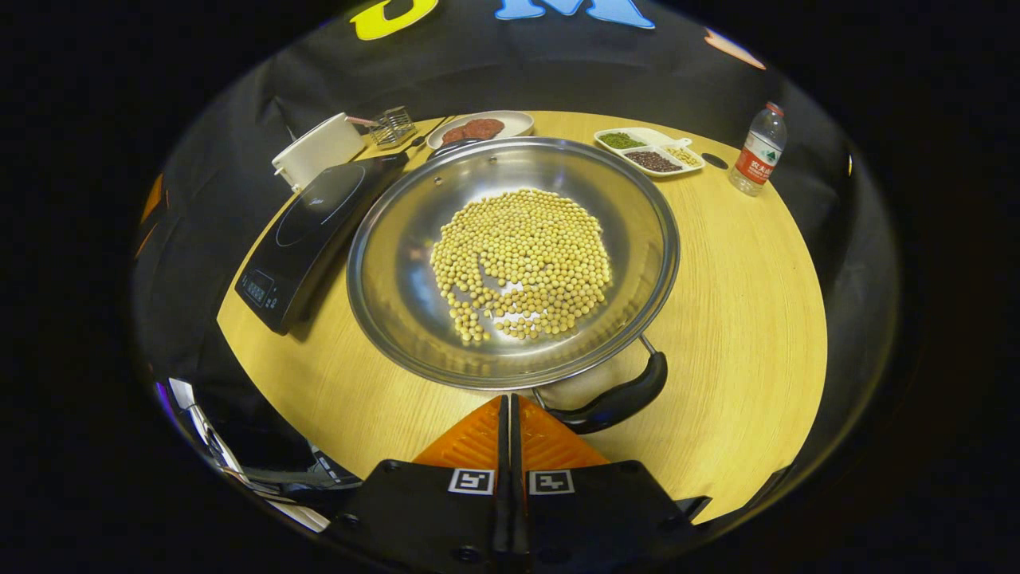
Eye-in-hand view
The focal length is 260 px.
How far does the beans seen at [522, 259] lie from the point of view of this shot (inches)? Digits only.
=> 9.0
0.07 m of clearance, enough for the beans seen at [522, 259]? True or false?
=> False
